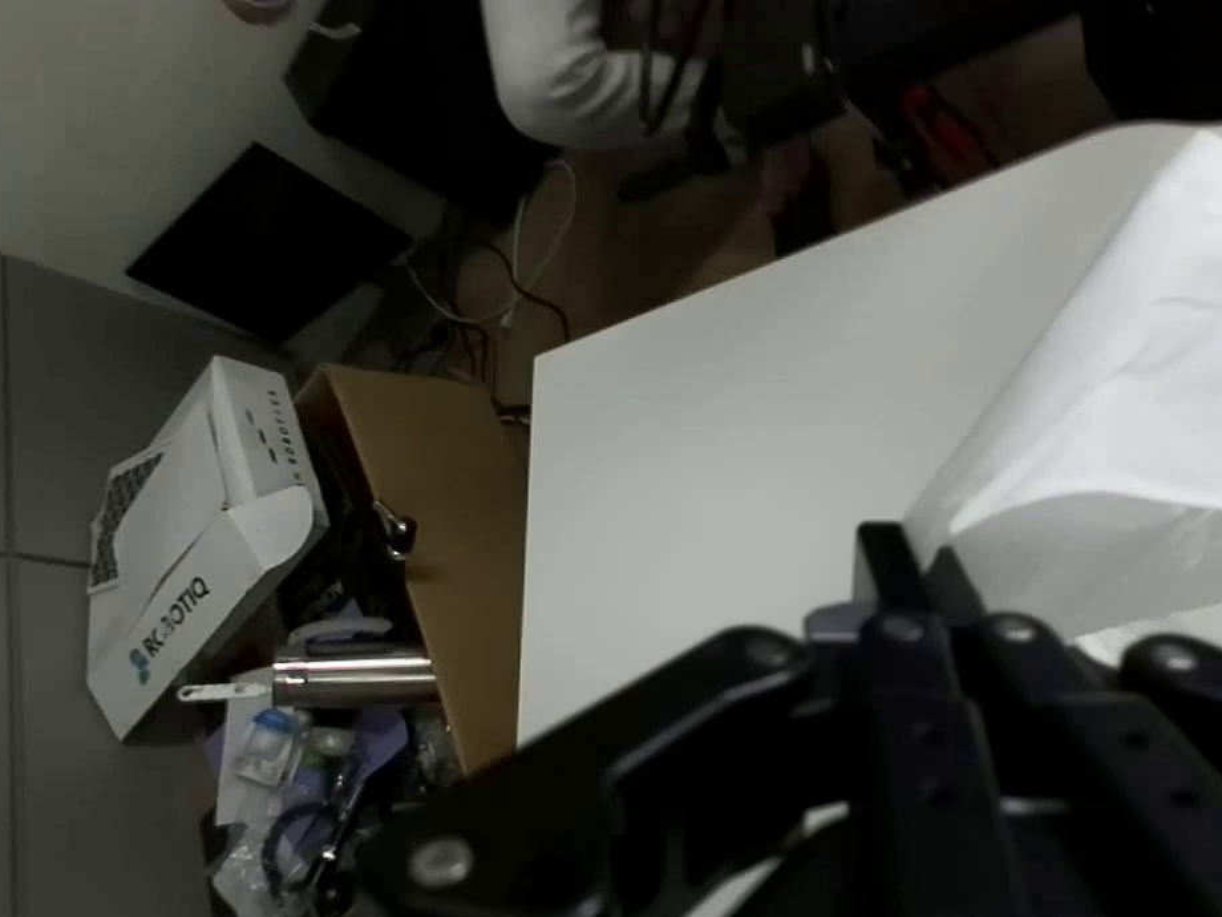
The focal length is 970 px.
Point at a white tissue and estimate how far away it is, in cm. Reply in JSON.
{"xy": [1145, 480], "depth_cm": 16.2}
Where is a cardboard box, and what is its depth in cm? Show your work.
Location: (213, 516)
Endpoints: (88, 648), (297, 416)
Size in the image = sqrt((297 - 88)^2 + (648 - 416)^2) = 312 px
Actual size: about 45.7 cm
Distance = focal length * actual size / size in the image = 970 * 45.7 / 312 = 142.1 cm
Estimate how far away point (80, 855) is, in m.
1.260
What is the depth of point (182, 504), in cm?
138.0
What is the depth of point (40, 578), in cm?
149.4
